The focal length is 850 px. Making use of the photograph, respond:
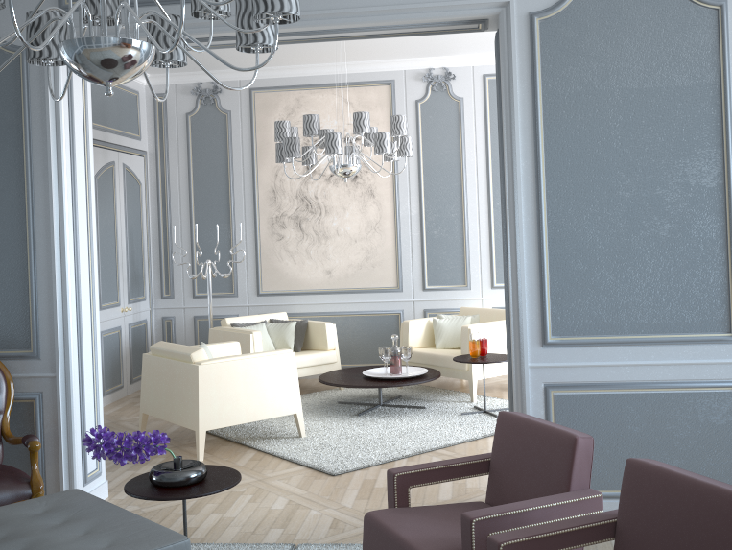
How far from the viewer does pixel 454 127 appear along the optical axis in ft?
23.8

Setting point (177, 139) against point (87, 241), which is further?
point (177, 139)

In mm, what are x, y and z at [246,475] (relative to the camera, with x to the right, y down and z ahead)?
(-636, 1061, 4582)

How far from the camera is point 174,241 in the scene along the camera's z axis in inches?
280

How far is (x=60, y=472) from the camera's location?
3974 millimetres

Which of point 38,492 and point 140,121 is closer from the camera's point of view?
point 38,492

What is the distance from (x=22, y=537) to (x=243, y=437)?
9.03 feet

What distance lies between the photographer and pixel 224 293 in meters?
7.60

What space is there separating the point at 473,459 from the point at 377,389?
391 cm

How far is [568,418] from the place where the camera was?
12.1 ft

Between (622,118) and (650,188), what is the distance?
32 centimetres

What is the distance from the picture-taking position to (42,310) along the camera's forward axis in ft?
13.0

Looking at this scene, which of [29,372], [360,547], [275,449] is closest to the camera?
[360,547]

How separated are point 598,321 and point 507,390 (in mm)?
3087

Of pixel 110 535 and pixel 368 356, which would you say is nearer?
pixel 110 535

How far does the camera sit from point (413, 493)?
4.14m

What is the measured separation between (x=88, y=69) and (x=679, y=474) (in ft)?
5.79

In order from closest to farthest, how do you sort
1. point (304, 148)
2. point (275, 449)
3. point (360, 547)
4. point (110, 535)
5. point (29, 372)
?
1. point (110, 535)
2. point (360, 547)
3. point (29, 372)
4. point (275, 449)
5. point (304, 148)

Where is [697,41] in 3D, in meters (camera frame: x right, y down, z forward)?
(1.40, -0.98, 3.53)

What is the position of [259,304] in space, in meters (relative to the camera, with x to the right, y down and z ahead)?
(-0.94, 0.26, 7.56)

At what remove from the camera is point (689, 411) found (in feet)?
11.9

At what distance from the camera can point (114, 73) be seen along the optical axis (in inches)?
80.9

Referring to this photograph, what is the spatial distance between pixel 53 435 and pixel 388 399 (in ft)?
9.57
